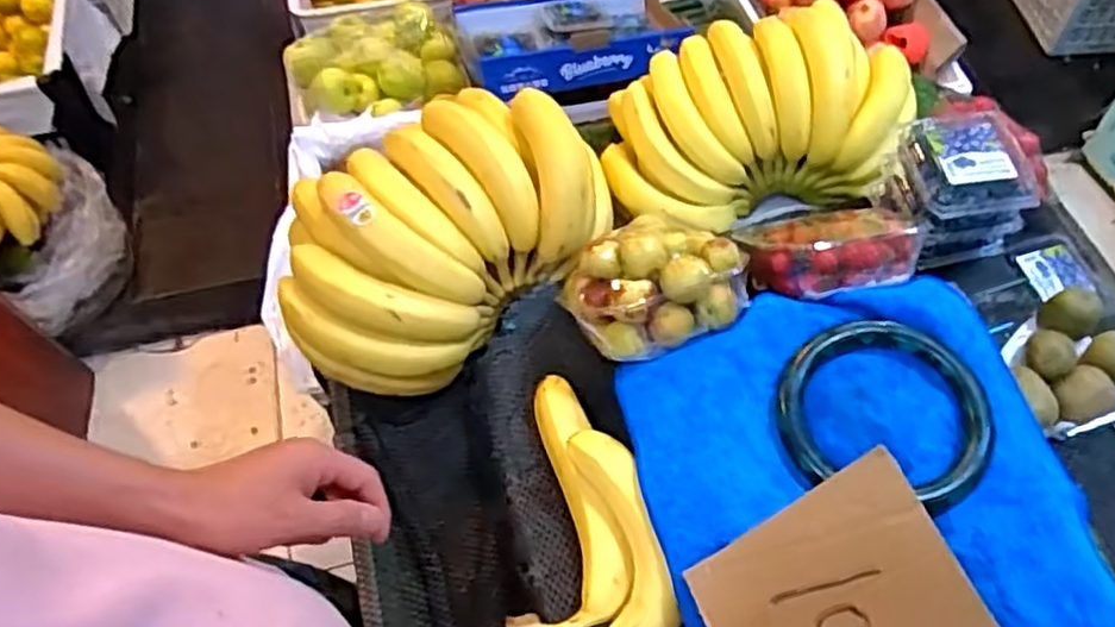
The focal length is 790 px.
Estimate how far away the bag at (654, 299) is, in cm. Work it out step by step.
Edges: (560, 297), (747, 297)
Physical size ≈ 14.5 cm
Apparent size = 747 − 560 = 187 px
Distance = focal length × physical size / apparent size = 790 × 14.5 / 187 = 61.3 cm
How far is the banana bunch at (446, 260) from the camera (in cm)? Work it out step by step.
Edges: (293, 342), (577, 130)
Physical size ≈ 31.7 cm
Apparent size = √((577 − 293)² + (342 − 130)²) = 354 px
Distance = focal length × physical size / apparent size = 790 × 31.7 / 354 = 70.7 cm
